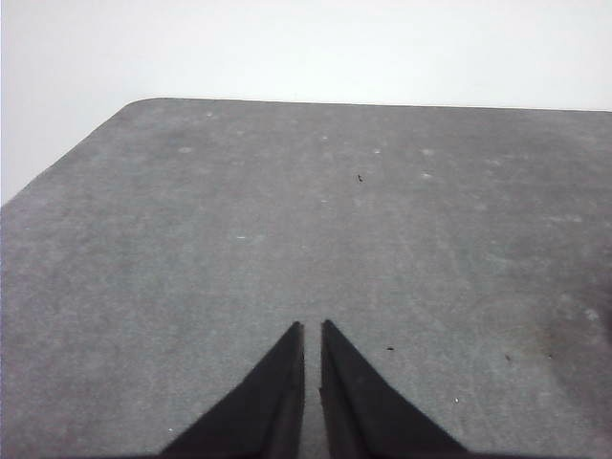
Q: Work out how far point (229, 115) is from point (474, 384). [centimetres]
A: 52.6 cm
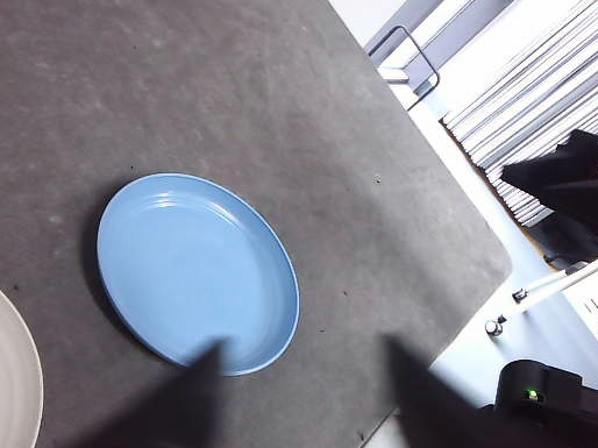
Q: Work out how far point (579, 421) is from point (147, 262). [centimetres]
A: 42.2 cm
